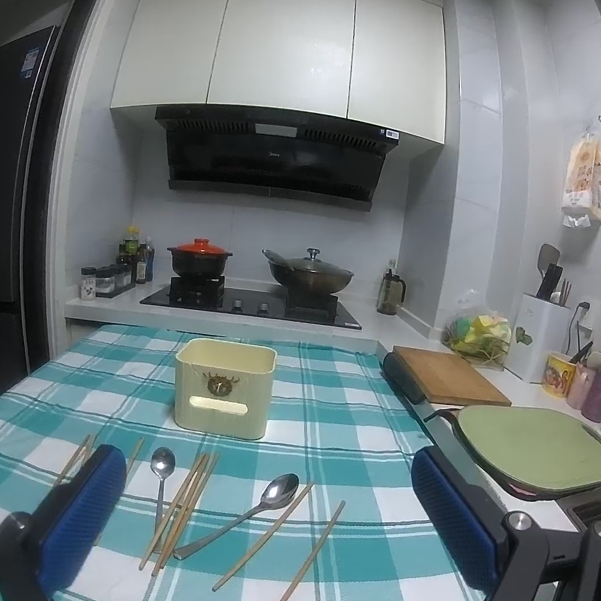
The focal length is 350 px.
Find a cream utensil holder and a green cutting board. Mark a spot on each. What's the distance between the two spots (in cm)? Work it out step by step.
Cream utensil holder: pixel (223, 380), depth ≈ 53.4 cm
Green cutting board: pixel (544, 451), depth ≈ 43.9 cm
Difference across the image ≈ 56.4 cm
Depth difference = 53.4 - 43.9 = 9.5 cm
Total distance = √(difference across the image² + depth difference²) = √(56.4² + 9.5²) = 57.2 cm
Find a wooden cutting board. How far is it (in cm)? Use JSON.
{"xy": [447, 380], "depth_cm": 70.2}
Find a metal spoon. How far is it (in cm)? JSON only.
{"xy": [280, 490], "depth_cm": 43.0}
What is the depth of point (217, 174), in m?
1.304
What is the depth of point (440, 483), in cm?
9.2
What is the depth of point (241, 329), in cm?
103.4
